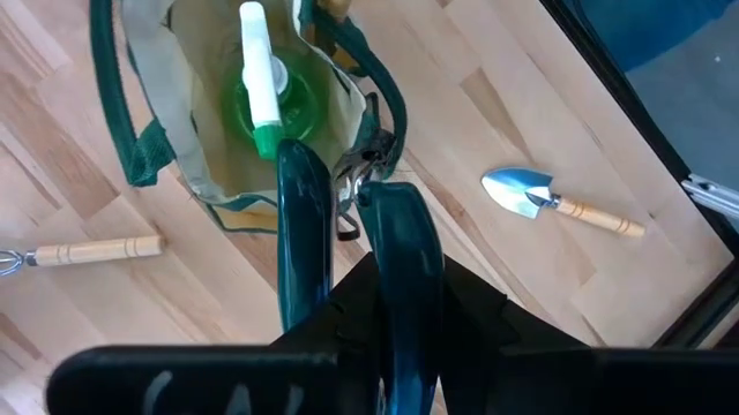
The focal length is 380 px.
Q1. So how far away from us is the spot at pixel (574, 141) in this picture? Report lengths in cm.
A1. 40.2 cm

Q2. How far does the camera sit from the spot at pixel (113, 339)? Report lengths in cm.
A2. 33.1 cm

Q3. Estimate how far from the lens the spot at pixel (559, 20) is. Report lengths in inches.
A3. 15.9 in

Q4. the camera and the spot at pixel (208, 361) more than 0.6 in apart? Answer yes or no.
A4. yes

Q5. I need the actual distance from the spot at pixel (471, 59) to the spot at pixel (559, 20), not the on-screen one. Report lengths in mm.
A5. 113 mm

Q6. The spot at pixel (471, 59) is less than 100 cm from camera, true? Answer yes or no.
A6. yes

